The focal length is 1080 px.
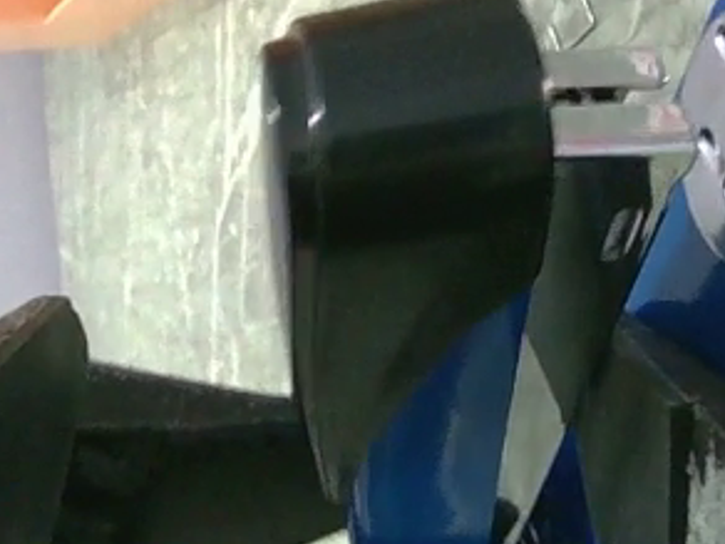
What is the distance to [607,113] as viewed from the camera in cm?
10.7

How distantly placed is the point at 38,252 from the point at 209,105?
36.3cm

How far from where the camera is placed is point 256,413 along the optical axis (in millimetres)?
174

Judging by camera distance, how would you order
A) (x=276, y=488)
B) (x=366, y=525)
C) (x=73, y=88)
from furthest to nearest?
(x=73, y=88) > (x=276, y=488) > (x=366, y=525)

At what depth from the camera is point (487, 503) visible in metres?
0.15

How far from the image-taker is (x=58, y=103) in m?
0.68

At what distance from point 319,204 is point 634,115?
0.114ft

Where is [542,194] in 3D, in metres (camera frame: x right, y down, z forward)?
(0.016, -0.007, 0.098)

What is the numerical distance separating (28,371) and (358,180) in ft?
0.19

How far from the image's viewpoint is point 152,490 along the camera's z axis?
0.17 meters

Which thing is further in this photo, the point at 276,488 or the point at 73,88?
the point at 73,88

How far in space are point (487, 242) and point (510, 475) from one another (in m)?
0.06

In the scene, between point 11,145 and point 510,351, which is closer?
point 510,351

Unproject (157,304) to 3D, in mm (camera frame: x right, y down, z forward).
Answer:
(-99, 15, 523)

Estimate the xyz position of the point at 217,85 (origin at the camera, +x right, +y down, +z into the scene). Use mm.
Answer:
(-56, -72, 409)

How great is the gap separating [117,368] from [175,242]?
0.31m

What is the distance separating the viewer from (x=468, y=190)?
96mm

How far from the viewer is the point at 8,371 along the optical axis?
0.404 feet

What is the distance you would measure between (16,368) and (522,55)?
0.07m

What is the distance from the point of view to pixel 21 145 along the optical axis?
72.9 cm

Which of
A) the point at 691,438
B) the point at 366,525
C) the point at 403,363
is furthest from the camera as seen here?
the point at 366,525

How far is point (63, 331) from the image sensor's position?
0.480ft
